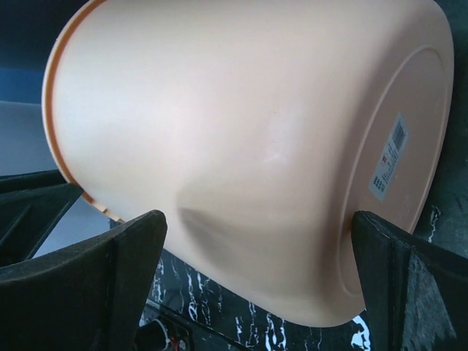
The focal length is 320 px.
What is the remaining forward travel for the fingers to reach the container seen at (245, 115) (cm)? 3.1
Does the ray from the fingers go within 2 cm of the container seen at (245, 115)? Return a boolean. false
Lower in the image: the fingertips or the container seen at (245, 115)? the fingertips
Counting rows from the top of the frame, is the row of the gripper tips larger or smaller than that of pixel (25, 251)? smaller
